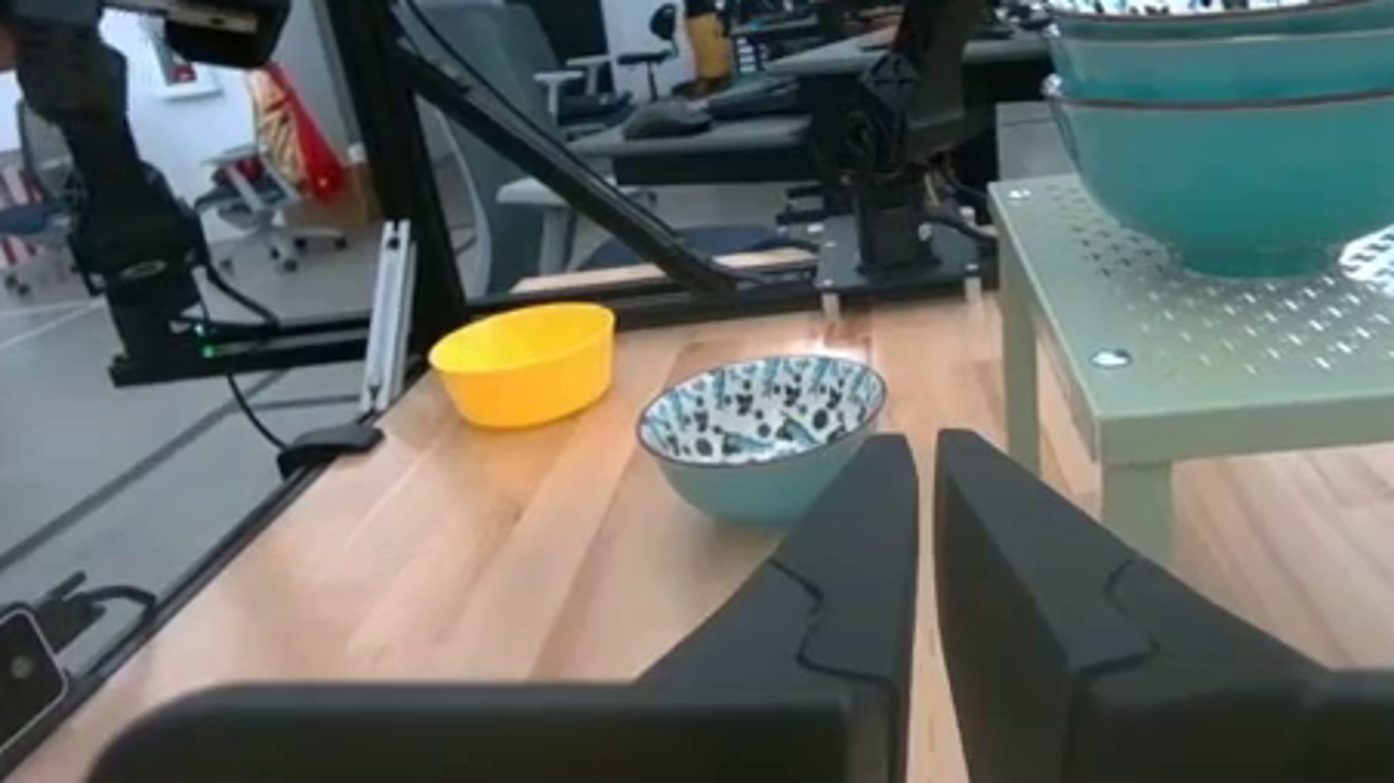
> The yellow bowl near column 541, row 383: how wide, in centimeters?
10.5
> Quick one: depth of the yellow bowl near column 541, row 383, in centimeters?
61.7
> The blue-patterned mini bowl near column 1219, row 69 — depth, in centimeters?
23.3
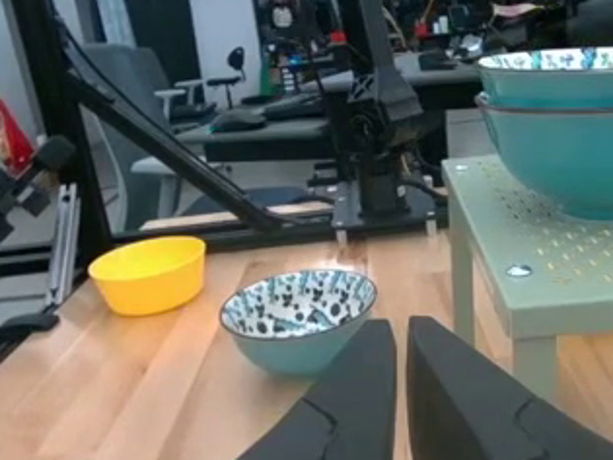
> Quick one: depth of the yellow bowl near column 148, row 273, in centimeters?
60.9
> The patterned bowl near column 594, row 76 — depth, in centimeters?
22.9
